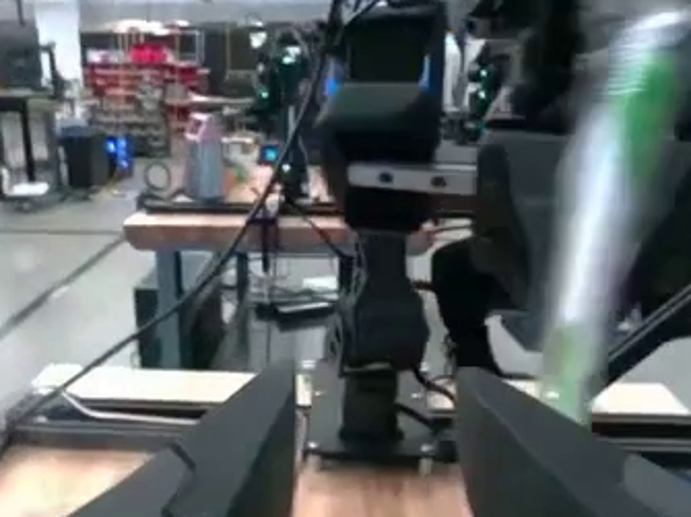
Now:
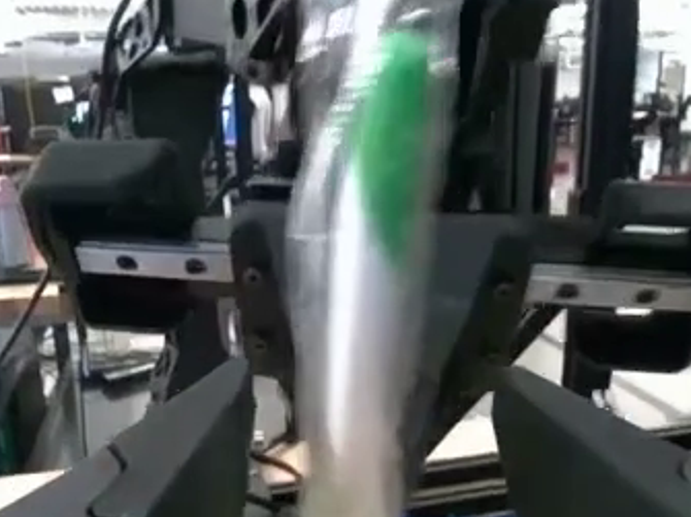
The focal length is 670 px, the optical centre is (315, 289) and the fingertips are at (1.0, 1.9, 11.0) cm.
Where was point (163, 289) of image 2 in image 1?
[407, 200]
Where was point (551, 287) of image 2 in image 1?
out of view
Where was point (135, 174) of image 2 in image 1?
[401, 109]
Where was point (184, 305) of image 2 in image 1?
[416, 216]
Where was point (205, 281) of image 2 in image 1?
[444, 194]
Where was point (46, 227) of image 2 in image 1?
[330, 149]
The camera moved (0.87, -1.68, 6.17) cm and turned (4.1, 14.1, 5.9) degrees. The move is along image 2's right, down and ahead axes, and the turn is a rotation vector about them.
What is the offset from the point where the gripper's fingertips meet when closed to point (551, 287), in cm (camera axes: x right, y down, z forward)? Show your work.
In image 1: out of view, so can't triangulate
Depth by eye ≈ 17.6 cm
Right of the camera = (x - centre x) × depth / focal length = (551 - 315) × 17.6 / 670 = 6.2 cm
Down from the camera = (y - centre y) × depth / focal length = (287 - 289) × 17.6 / 670 = -0.1 cm
Offset = (right, down, depth) - fingertips = (6.2, -0.1, 17.6) - (1.0, 1.9, 11.0) = (5.2, -2.0, 6.6) cm
Between the fingers? no
